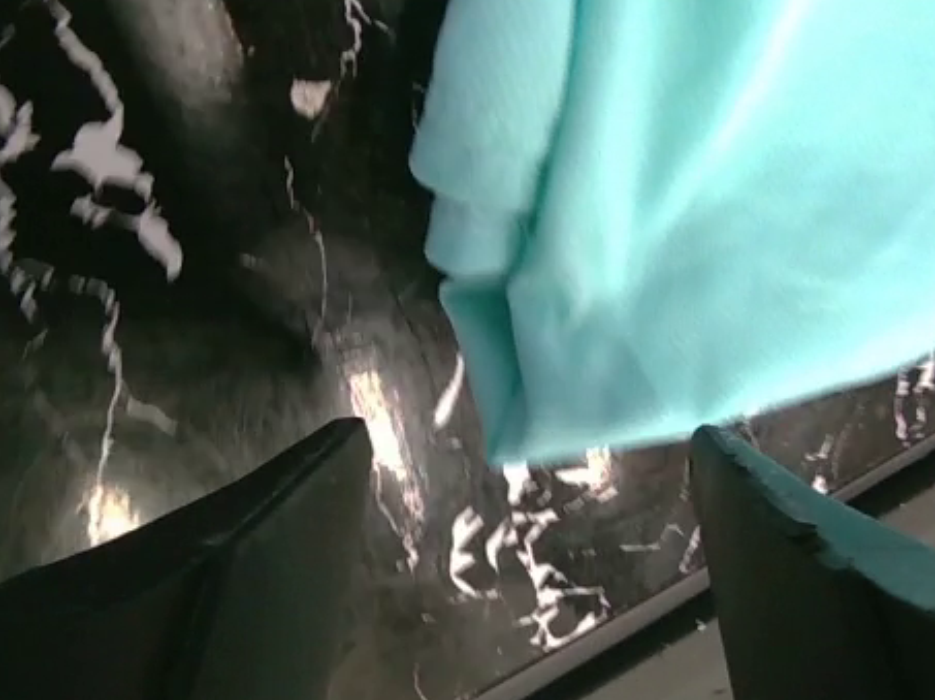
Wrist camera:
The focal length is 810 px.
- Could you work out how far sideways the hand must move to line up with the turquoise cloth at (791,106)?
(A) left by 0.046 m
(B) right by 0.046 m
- (B) right by 0.046 m
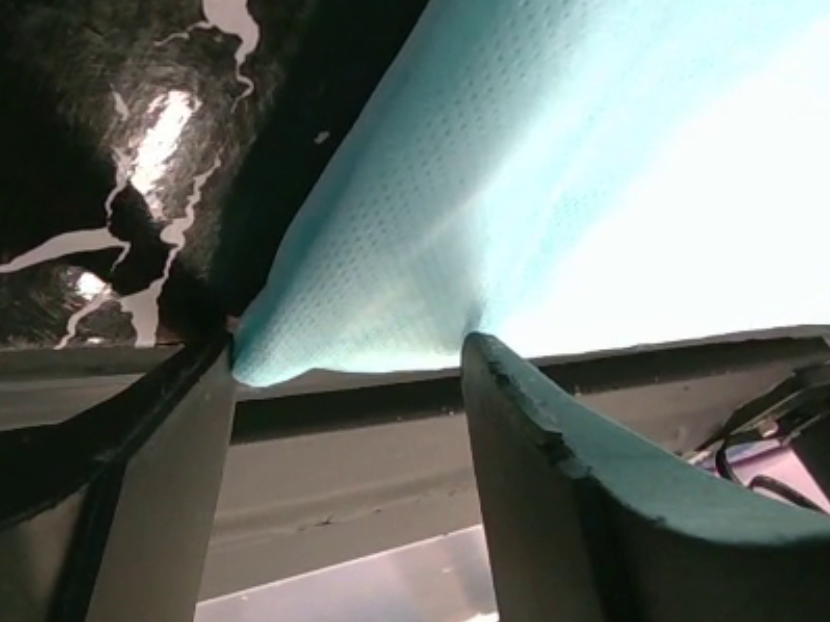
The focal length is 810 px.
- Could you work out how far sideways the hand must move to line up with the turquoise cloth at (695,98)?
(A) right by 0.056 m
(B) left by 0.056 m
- (A) right by 0.056 m
